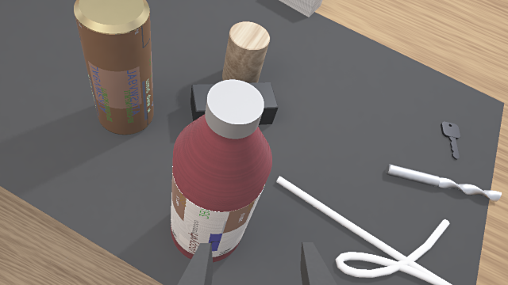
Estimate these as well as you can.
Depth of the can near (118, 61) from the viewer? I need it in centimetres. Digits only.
30.3
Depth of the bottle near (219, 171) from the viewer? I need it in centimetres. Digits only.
22.5
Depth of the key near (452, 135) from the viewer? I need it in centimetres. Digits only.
46.3
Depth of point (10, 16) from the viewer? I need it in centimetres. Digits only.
44.5
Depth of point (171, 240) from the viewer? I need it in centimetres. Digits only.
33.9
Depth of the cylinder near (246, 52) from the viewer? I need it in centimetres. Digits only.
39.6
